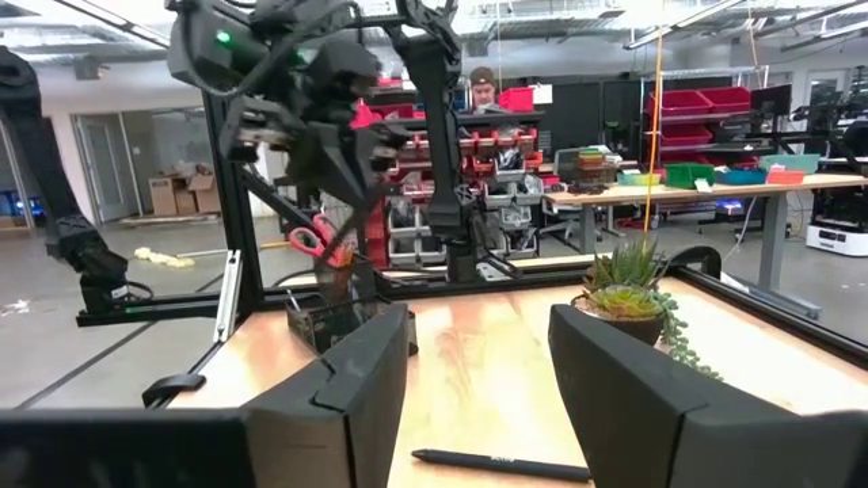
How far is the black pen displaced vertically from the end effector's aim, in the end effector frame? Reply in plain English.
In the gripper's frame, the black pen sits relative to its pointing line, up or down, at 22.4 centimeters down.
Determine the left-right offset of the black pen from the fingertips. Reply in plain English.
Measured left/right from the fingertips, the black pen sits 3.2 centimeters right.
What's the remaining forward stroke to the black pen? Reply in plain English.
The fingertips would come level with the black pen after a forward move of 16.7 centimeters.
